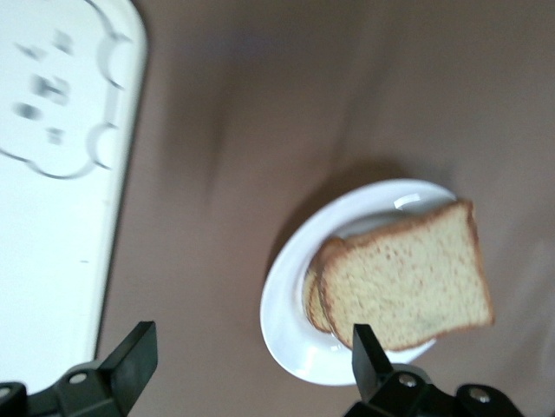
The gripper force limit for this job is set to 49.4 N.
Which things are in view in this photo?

Bread slices, a plate, a white board-like object, gripper fingers

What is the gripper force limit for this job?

The gripper force limit for this job is 49.4 N.

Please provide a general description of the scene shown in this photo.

Slices of bread rest on a white plate, which sits on a brownish surface. To the left is a white object with rounded corners and a cloud-like outline drawn on it. Two black gripper fingers are visible at the bottom edge.

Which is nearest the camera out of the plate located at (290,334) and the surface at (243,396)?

plate located at (290,334)

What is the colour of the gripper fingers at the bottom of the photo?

Black

